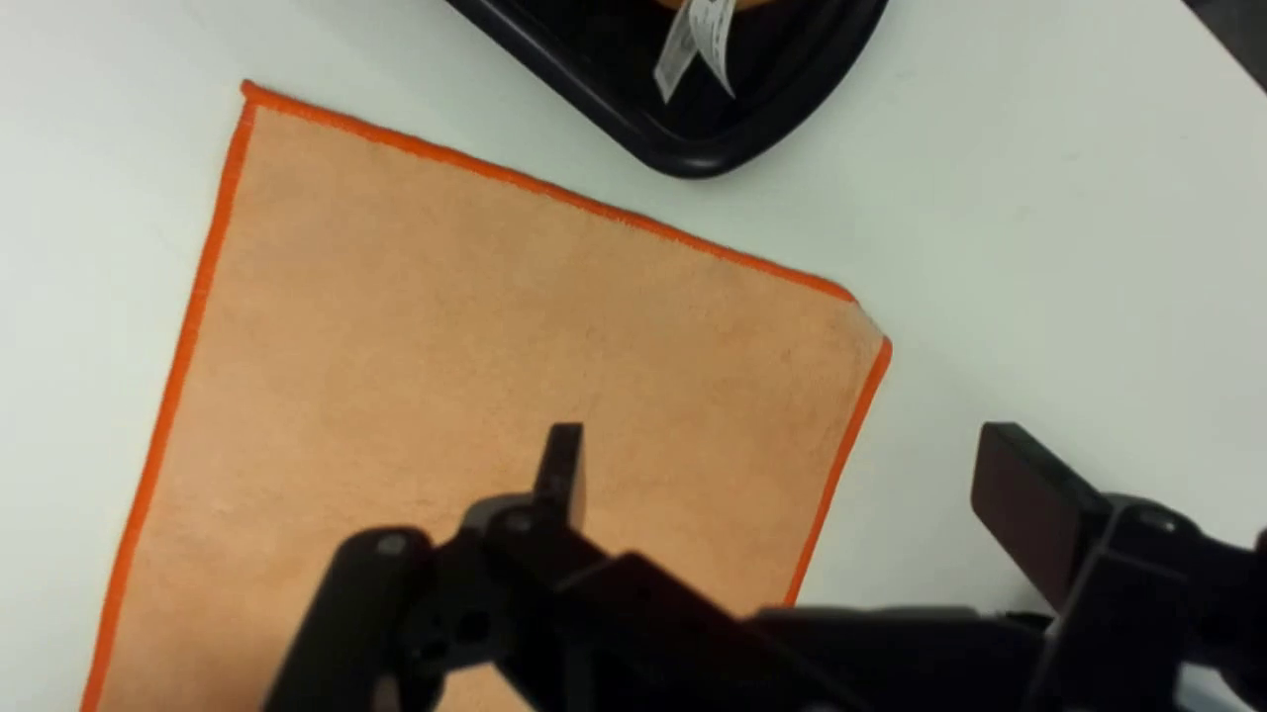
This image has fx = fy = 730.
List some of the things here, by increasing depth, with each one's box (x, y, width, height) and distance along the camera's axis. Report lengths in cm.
black plastic tray: [448, 0, 438, 178], 28.1 cm
orange cloth: [82, 83, 808, 628], 28.5 cm

